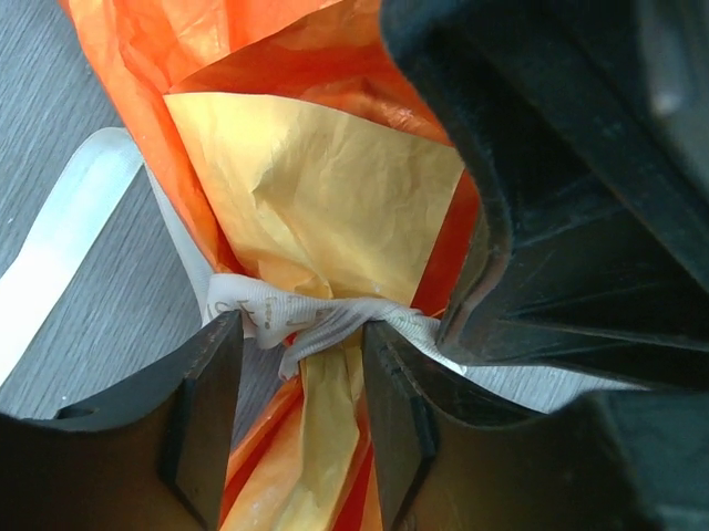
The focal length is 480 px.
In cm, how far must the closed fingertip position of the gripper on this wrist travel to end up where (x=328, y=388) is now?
2.2

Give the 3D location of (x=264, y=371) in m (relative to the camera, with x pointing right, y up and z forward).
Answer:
(-0.037, -0.043, 0.191)

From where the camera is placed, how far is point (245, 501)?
0.150 m

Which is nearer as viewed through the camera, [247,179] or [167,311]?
[247,179]

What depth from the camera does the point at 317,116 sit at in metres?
0.130

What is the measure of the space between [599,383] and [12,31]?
290 millimetres

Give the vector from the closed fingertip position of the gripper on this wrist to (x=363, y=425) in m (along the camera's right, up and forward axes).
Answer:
(0.020, -0.031, 0.000)

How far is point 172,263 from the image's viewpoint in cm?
19.2

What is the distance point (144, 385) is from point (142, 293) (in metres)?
0.116

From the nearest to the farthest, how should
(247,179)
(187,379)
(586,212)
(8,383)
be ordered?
(586,212), (187,379), (247,179), (8,383)

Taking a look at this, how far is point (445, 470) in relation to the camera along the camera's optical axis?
0.064 m

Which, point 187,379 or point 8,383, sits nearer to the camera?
point 187,379

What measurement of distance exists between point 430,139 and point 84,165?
0.143 meters

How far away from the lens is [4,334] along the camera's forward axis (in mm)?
185

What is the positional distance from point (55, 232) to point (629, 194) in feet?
0.675

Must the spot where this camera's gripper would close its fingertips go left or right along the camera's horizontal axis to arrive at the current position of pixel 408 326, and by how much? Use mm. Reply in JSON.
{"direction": "right", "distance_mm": 33}

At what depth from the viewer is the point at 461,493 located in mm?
61

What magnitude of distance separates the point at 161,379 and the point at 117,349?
118 mm

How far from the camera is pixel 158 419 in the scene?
0.069 metres

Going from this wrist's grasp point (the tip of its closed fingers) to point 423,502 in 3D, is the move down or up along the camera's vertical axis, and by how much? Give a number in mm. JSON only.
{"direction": "down", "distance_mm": 18}

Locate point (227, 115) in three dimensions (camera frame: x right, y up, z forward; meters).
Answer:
(-0.036, 0.043, 0.133)

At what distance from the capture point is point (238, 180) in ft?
0.437

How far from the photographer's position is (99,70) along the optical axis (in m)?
0.160

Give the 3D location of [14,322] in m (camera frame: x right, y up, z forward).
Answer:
(-0.141, -0.024, 0.185)

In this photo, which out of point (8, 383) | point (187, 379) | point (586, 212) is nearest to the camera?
point (586, 212)

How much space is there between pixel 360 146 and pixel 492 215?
0.243 feet
